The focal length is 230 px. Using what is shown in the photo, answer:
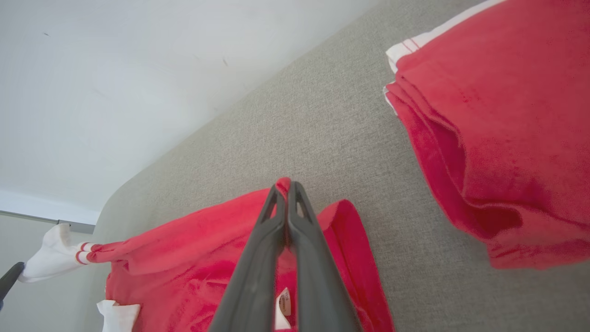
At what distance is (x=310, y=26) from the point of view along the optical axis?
1.221ft

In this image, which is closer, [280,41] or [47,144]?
[280,41]

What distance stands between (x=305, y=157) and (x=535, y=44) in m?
0.16

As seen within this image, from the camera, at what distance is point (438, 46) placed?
12.4 centimetres

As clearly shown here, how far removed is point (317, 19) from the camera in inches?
14.33

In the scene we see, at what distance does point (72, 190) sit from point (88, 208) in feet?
0.49

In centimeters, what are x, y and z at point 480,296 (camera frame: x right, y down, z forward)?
(9.2, 5.6, 10.9)

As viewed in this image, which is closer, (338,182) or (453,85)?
(453,85)

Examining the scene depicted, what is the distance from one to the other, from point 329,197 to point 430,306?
94 millimetres

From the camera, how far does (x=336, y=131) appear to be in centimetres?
20.5

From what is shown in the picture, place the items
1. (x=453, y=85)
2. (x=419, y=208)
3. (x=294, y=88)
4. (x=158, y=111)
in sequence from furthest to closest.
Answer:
1. (x=158, y=111)
2. (x=294, y=88)
3. (x=419, y=208)
4. (x=453, y=85)

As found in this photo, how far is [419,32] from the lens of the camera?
19.9 cm

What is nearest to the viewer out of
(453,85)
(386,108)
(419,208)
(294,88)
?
(453,85)

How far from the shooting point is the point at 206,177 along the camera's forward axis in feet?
1.08

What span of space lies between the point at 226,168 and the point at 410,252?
0.24 meters

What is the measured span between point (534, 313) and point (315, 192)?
141 mm

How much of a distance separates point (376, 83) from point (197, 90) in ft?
1.31

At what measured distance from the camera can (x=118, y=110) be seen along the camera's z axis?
1.674 ft

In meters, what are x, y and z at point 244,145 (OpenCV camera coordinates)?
(-0.067, -0.050, 0.299)

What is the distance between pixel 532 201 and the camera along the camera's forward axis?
2.64 inches

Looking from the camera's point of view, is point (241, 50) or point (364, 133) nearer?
point (364, 133)

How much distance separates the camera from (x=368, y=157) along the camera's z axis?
6.85 inches

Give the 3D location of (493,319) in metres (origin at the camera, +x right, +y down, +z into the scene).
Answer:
(0.094, 0.065, 0.103)
